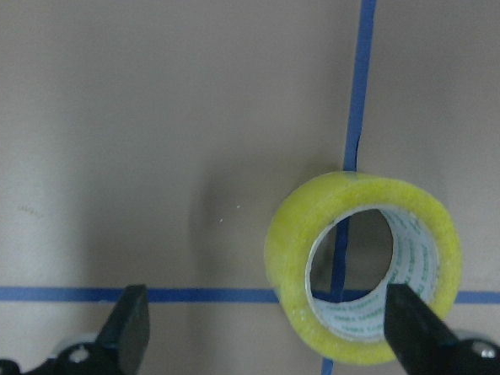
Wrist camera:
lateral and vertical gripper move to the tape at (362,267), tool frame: right by 7.5 centimeters / down by 3.4 centimeters
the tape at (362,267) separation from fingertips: 14.4 centimeters
